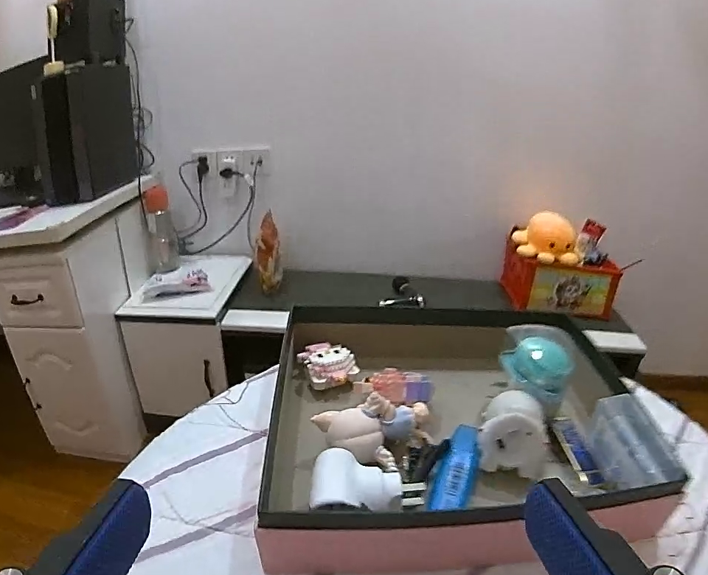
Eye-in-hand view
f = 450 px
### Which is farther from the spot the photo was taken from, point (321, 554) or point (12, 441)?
point (12, 441)

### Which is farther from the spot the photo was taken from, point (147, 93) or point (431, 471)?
point (147, 93)

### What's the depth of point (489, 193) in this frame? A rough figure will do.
about 1.3 m

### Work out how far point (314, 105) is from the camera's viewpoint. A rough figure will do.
about 1.2 m

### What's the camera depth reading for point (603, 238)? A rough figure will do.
about 1.4 m

